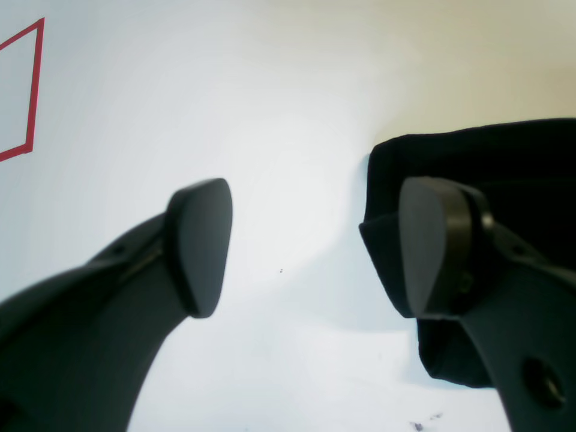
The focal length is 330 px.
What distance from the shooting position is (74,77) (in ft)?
1.162

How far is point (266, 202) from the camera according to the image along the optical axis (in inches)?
9.19

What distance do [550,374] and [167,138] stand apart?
0.287 metres

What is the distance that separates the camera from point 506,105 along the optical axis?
183 millimetres

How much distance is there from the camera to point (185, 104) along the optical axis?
28.5 cm

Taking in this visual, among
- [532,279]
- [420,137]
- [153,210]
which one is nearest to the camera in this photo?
[532,279]

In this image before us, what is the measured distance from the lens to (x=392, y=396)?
0.175 m

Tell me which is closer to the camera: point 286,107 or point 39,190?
point 286,107

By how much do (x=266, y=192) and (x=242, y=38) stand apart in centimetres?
13.8

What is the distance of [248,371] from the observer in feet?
0.695

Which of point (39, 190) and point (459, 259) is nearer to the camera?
point (459, 259)

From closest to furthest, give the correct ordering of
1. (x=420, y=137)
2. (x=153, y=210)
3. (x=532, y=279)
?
(x=532, y=279) < (x=420, y=137) < (x=153, y=210)

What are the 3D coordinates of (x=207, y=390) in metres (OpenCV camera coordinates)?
(-0.052, 0.115, 0.220)

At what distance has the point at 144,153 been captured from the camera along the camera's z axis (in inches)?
11.44

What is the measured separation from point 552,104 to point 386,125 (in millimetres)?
97

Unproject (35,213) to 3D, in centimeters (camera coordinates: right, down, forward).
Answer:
(-23.3, -0.2, 33.0)

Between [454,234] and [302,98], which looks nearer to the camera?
[454,234]

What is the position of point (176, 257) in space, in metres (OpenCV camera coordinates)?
(-0.026, 0.010, 0.081)

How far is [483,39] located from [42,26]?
46.4cm

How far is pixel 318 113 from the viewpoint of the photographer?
0.233 metres

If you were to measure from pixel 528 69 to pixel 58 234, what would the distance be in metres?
0.385

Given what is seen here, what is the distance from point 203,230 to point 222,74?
21.9cm

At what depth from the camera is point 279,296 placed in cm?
21.5
